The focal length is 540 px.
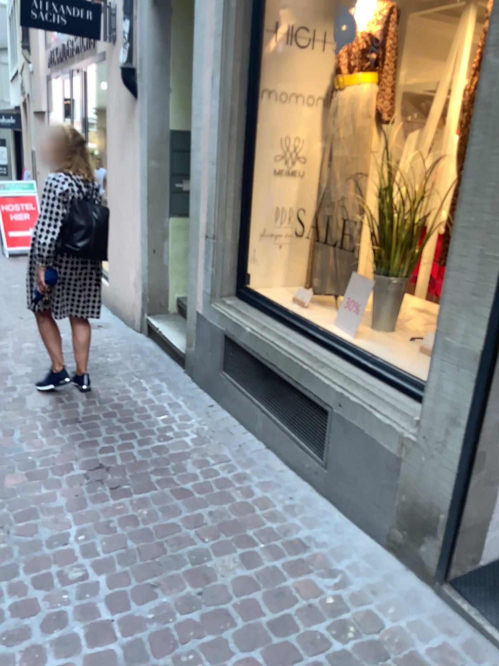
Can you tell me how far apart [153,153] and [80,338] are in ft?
5.87

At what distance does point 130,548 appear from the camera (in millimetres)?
2074

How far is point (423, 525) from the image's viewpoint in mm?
1928

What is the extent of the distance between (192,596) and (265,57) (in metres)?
2.78

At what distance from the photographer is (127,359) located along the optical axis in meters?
4.17

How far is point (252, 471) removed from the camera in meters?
2.66

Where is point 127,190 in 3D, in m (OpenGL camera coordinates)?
(-1.06, 1.19, -4.78)

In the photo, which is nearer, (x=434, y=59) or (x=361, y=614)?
(x=361, y=614)

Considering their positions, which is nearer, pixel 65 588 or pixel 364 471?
pixel 65 588

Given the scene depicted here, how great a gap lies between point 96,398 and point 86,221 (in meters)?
1.10

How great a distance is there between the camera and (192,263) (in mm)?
3664

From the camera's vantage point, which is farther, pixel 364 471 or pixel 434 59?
pixel 434 59

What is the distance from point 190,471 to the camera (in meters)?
2.65

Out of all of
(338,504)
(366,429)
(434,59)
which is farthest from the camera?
(434,59)

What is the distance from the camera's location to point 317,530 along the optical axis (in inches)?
86.3

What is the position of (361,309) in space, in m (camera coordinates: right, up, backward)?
(0.64, 0.09, -3.09)

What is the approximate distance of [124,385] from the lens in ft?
12.1

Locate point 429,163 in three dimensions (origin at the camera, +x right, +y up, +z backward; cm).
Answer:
(117, 105, -354)

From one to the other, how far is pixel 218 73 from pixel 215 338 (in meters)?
1.52

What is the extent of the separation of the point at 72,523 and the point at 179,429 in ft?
3.12

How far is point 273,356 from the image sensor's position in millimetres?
2785

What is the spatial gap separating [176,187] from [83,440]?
7.98 ft

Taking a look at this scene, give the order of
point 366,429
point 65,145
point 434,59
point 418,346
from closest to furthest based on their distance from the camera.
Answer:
point 366,429, point 418,346, point 65,145, point 434,59
